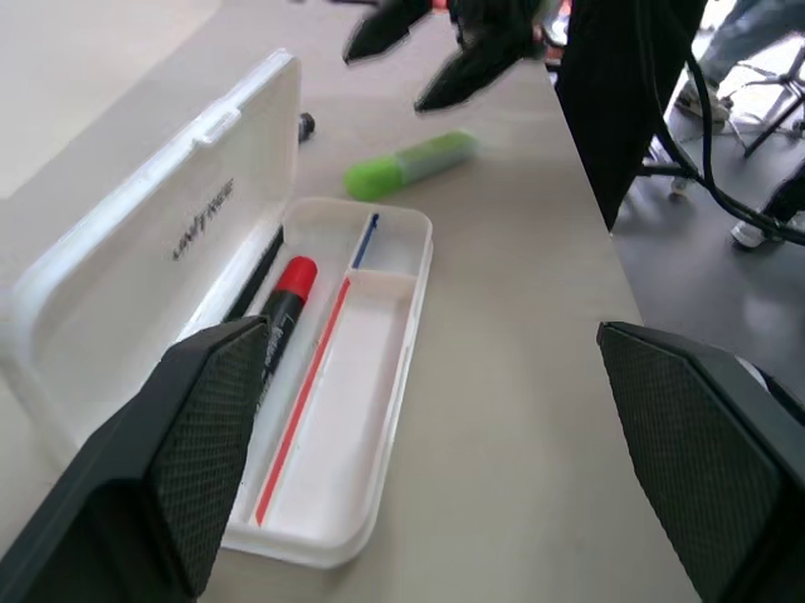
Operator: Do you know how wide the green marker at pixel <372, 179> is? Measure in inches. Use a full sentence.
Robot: The width of the green marker at pixel <372, 179> is 0.9 inches.
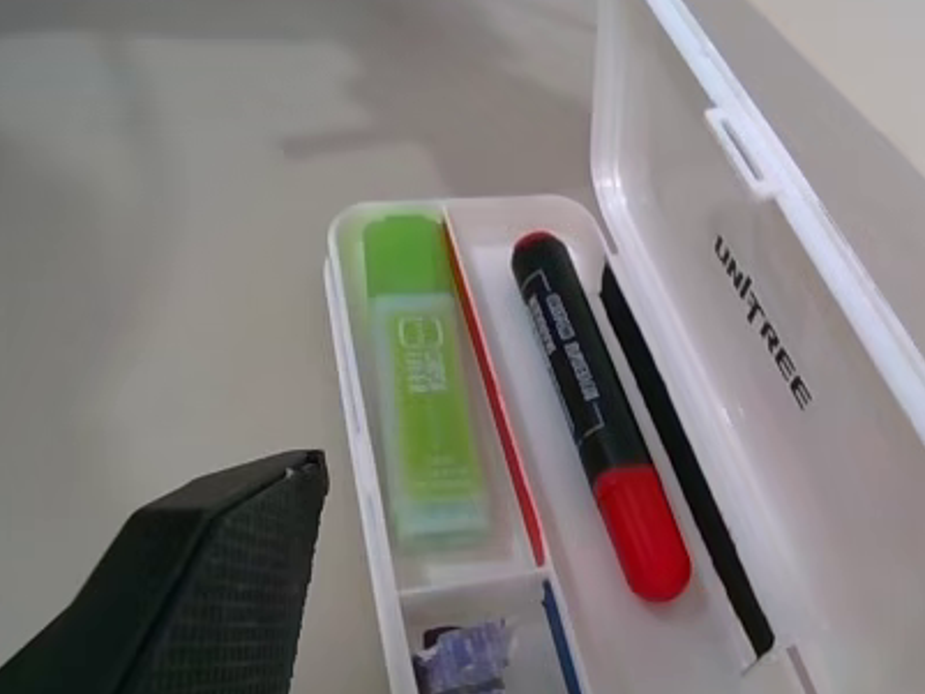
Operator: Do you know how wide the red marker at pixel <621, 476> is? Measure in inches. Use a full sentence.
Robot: The width of the red marker at pixel <621, 476> is 0.6 inches.
